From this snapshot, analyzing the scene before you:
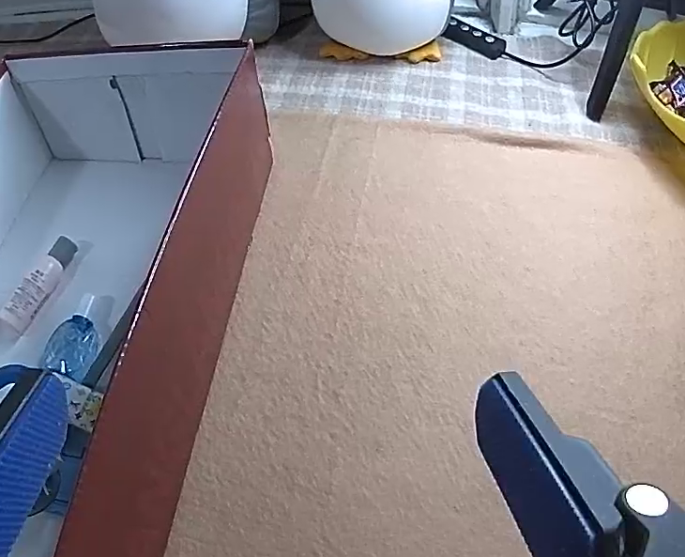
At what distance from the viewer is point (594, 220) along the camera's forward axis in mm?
362

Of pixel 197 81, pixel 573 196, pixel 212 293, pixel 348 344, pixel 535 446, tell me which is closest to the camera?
pixel 535 446

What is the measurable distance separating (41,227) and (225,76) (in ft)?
0.57

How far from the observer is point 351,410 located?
0.30m

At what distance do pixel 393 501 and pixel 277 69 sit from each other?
0.36 m

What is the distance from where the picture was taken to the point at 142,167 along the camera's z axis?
407 mm

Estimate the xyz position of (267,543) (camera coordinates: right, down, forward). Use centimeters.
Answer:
(-3.2, 12.8, 25.6)

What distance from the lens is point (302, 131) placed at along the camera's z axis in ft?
1.40

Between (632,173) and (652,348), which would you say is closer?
(652,348)

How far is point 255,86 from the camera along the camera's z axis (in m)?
0.34

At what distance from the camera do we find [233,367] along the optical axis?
31.2 cm

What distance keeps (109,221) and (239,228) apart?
10.9 centimetres

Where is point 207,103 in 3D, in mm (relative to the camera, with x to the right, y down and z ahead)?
(-87, -114, 361)

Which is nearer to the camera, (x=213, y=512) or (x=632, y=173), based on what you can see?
(x=213, y=512)

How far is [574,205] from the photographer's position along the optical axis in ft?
1.22

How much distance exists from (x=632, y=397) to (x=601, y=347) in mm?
36

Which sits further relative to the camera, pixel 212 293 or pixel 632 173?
pixel 632 173

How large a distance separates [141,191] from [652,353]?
35.4 centimetres

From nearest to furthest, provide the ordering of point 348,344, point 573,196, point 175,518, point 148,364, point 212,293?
point 148,364 < point 175,518 < point 212,293 < point 348,344 < point 573,196

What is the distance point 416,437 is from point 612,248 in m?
0.18

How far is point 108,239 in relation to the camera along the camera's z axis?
1.202 ft

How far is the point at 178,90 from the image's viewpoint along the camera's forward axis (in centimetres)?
35.4

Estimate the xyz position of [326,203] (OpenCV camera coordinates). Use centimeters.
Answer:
(-1.1, -4.9, 38.0)
